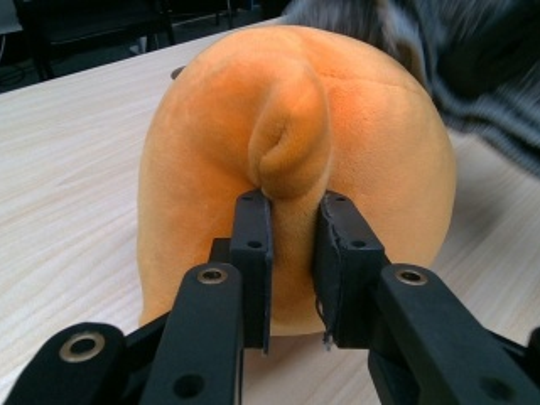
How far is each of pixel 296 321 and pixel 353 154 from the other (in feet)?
0.16

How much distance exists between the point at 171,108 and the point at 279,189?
0.126 feet

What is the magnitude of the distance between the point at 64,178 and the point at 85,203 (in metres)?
0.03

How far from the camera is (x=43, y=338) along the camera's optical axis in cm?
16.3

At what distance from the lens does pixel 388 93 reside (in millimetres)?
101

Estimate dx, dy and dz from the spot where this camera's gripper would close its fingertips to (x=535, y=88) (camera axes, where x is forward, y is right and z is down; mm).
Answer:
(31, 97, -52)

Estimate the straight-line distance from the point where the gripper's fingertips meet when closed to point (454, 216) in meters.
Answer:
0.16

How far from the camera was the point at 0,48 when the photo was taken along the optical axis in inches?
63.77

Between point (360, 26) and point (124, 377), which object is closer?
point (124, 377)

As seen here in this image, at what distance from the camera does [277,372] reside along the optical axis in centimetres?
15.6

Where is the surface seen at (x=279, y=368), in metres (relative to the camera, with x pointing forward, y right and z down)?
(0.157, 0.004, 0.071)

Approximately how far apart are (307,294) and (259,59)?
0.06 meters

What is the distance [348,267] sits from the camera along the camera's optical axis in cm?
7.4

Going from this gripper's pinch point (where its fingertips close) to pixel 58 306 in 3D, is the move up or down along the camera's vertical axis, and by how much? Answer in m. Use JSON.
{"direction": "down", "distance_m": 0.043}

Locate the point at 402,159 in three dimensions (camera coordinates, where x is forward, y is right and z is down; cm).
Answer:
(10.4, 3.7, -1.2)

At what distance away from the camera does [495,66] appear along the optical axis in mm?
147

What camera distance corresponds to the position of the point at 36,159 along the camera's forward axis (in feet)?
0.85

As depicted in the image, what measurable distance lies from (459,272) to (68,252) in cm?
21.3

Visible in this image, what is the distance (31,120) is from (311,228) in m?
0.30

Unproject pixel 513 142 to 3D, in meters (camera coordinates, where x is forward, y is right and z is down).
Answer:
(0.153, 0.101, -0.025)

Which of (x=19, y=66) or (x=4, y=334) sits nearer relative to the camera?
(x=4, y=334)

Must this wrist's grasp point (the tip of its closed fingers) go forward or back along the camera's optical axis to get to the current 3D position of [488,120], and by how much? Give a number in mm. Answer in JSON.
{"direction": "forward", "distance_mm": 43}

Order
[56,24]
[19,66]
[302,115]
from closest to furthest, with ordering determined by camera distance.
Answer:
[302,115]
[56,24]
[19,66]

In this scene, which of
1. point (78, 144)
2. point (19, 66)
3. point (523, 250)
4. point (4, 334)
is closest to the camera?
point (4, 334)

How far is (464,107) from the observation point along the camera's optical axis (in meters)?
0.16

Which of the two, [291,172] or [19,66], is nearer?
[291,172]

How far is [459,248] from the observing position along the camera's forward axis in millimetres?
210
